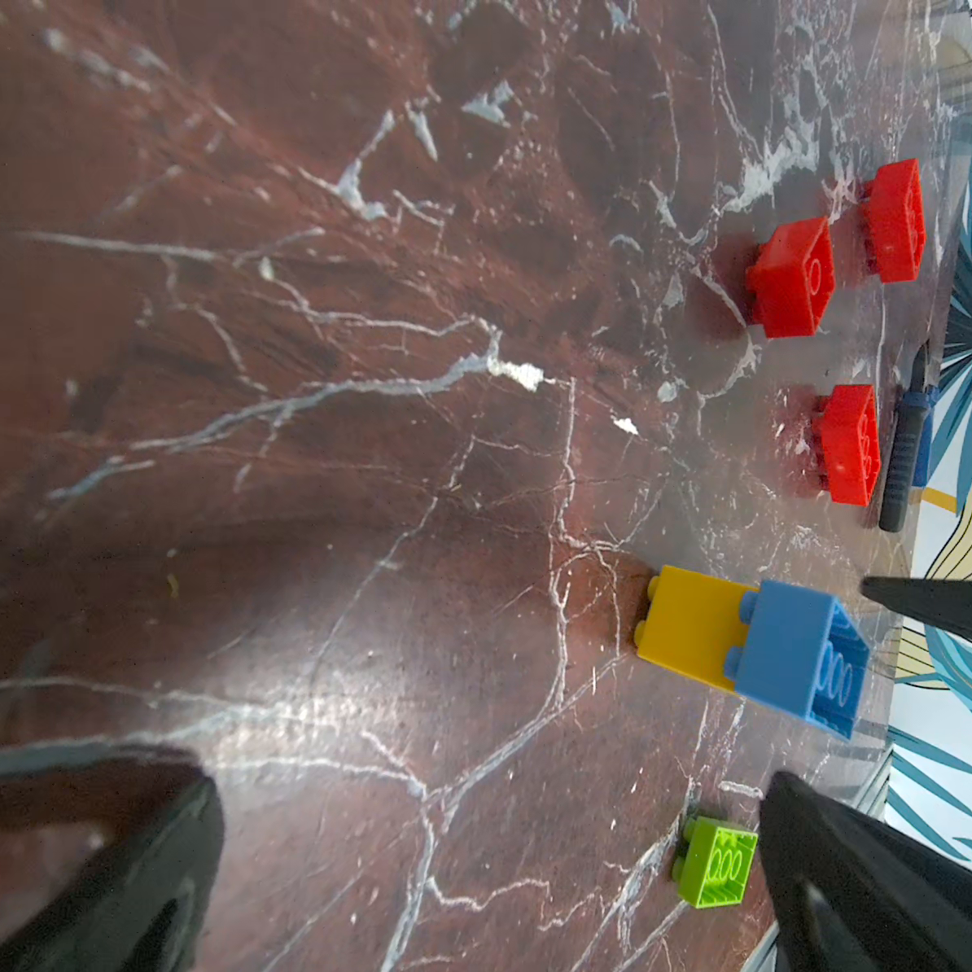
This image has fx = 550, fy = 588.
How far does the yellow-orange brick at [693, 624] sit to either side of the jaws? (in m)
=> 0.067 m to the right.
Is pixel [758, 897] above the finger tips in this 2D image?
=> No.
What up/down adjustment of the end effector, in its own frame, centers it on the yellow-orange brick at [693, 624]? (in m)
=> 0.032 m down.
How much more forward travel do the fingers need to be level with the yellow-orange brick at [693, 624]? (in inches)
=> 3.1 in.
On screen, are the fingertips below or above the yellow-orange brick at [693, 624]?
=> Below.
